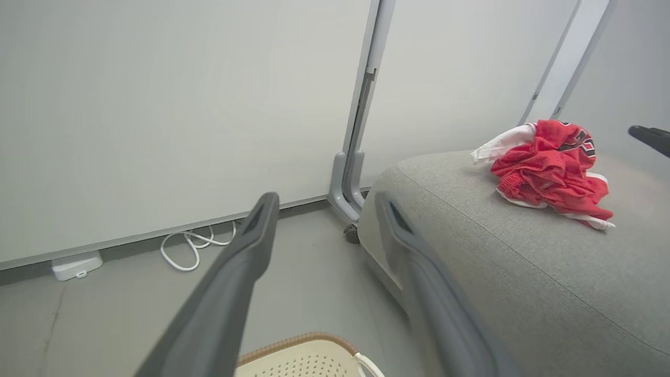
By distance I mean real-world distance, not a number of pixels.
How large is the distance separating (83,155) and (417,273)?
0.67 meters

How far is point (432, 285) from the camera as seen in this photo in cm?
6.3

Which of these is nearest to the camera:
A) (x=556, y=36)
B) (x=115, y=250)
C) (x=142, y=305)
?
(x=142, y=305)

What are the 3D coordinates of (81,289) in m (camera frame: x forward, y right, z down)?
(0.551, -0.575, 0.249)

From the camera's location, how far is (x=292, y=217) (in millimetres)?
893

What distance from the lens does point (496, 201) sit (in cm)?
44.8

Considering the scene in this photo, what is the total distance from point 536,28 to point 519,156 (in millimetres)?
983

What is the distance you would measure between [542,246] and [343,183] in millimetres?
633

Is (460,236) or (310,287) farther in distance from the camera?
(310,287)

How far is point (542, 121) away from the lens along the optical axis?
453mm

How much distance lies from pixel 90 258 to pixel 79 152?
0.938ft

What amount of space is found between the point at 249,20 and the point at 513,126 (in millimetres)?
1443

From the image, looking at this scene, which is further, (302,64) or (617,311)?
(302,64)

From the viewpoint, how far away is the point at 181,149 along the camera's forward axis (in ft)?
1.89

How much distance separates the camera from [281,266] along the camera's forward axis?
701mm

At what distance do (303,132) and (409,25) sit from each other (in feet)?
1.41

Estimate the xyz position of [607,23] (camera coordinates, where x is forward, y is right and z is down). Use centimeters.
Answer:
(100.9, 115.9, -66.7)

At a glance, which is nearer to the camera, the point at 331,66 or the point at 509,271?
the point at 509,271

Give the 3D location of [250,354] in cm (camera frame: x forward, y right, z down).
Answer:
(35.8, -12.0, 24.9)

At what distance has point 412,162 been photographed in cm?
59.6

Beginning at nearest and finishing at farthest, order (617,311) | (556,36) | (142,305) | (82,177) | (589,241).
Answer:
1. (617,311)
2. (589,241)
3. (82,177)
4. (142,305)
5. (556,36)

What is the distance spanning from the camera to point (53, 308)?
0.50 metres

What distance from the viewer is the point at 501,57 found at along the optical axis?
101.5 centimetres
